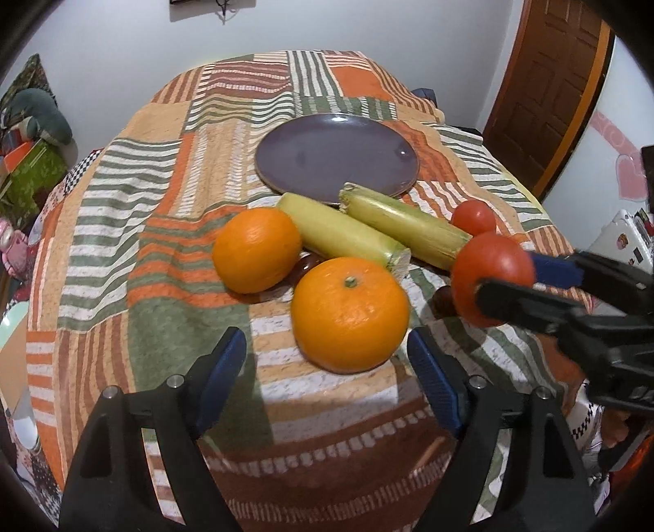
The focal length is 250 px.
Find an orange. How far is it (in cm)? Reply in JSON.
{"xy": [348, 307], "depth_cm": 11.9}
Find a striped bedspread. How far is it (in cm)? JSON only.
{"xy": [307, 447], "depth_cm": 10.0}
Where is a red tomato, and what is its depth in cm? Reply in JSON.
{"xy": [473, 217], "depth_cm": 18.6}
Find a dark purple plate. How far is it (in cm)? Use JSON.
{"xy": [312, 154], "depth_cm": 27.7}
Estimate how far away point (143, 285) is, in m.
0.149
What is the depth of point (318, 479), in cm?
8.5
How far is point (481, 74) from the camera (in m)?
1.267
